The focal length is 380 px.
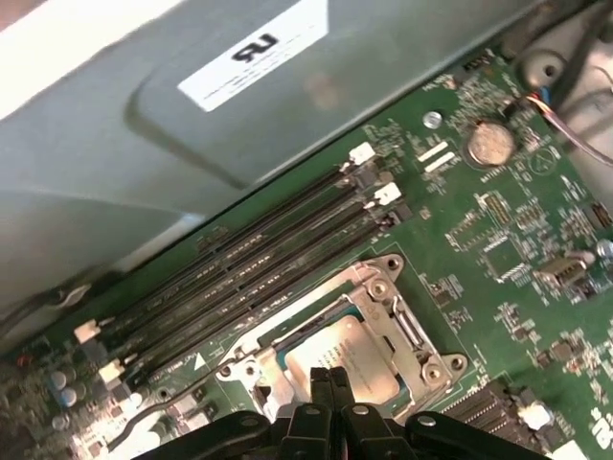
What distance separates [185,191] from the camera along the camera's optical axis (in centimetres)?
12.2

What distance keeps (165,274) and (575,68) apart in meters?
0.23

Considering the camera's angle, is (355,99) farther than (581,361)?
No

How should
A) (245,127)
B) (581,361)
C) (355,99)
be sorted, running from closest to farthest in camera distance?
(245,127) < (355,99) < (581,361)

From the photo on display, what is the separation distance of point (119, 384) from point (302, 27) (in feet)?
0.52

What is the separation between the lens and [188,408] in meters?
0.17

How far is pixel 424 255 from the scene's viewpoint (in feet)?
0.58

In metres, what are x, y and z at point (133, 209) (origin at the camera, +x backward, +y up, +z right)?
(-0.118, 0.008, -0.054)

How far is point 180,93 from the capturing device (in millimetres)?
67

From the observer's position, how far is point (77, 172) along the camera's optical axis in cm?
7.3

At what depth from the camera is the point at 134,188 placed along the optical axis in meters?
0.10

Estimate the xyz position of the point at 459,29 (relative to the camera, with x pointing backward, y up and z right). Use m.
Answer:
(-0.136, 0.075, 0.055)

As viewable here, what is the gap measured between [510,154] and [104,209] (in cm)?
16.5

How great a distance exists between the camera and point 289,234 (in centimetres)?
17.6

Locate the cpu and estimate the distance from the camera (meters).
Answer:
[337, 354], 0.170 meters

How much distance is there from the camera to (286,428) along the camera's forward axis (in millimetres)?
104

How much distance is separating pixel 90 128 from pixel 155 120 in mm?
12

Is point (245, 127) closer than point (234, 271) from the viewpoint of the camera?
Yes
